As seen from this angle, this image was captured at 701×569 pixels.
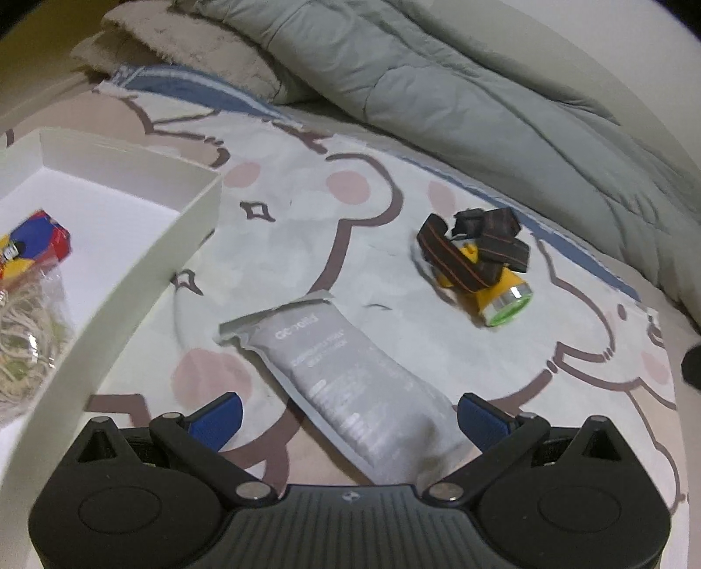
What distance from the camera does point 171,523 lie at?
0.148ft

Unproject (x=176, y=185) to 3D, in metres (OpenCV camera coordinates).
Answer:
(-0.138, -0.108, 0.218)

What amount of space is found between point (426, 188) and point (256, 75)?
34.4cm

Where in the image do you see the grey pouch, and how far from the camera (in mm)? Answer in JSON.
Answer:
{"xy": [351, 377], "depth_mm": 171}

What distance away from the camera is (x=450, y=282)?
0.853 feet

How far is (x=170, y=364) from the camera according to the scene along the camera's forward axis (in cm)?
16.3

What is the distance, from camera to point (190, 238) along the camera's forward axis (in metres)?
0.204

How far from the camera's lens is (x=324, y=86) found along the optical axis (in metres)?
0.416

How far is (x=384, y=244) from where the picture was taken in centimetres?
27.0

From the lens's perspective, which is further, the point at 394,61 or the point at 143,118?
the point at 394,61

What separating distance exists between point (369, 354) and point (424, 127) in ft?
1.356

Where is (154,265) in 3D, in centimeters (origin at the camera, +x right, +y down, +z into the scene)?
(-11.5, -3.3, 16.6)

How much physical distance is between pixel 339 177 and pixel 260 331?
0.193 metres

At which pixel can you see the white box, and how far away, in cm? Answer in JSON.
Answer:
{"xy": [132, 280], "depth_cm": 14.6}

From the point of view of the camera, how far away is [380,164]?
1.041ft

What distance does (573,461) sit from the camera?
61mm

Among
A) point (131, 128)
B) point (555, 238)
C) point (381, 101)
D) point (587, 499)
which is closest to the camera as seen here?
point (587, 499)

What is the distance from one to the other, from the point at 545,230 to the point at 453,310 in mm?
262

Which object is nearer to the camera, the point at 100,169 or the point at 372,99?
the point at 100,169
